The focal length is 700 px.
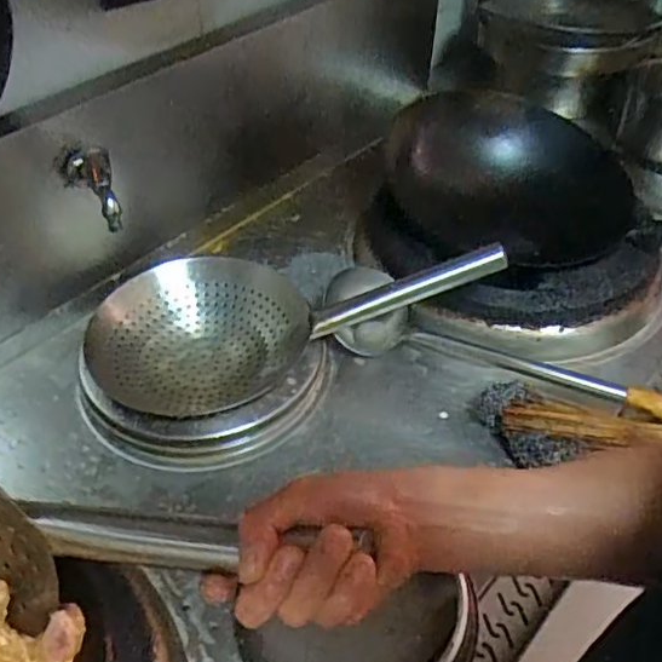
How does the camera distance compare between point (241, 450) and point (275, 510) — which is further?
point (241, 450)

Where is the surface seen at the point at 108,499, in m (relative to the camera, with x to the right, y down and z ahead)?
(-0.241, 0.182, 0.751)

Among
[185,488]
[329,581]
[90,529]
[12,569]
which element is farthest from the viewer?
[185,488]

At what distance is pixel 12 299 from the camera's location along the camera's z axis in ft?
2.823

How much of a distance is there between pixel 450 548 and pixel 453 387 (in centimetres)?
48.4

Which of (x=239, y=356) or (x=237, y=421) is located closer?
(x=237, y=421)

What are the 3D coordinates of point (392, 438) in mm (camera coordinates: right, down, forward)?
(70, 124, 814)

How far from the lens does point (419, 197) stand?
43.51 inches

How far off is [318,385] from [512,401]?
229 millimetres

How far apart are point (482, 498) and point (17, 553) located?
1.125 ft

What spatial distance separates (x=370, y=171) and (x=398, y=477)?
74.7 cm

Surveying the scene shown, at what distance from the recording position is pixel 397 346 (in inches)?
35.37

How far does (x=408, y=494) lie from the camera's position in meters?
0.392

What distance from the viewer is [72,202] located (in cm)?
87.1

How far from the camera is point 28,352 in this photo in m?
0.873

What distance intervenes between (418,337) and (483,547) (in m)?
0.516

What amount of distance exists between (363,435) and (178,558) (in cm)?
44.2

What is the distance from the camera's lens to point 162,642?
0.597 metres

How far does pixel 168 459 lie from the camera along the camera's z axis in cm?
77.3

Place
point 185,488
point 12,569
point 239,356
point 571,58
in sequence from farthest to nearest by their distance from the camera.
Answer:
point 571,58 → point 239,356 → point 185,488 → point 12,569

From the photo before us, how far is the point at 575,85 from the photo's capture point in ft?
4.005

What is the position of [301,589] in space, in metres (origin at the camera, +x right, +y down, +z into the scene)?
(-0.015, 0.129, 0.353)

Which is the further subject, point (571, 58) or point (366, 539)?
point (571, 58)
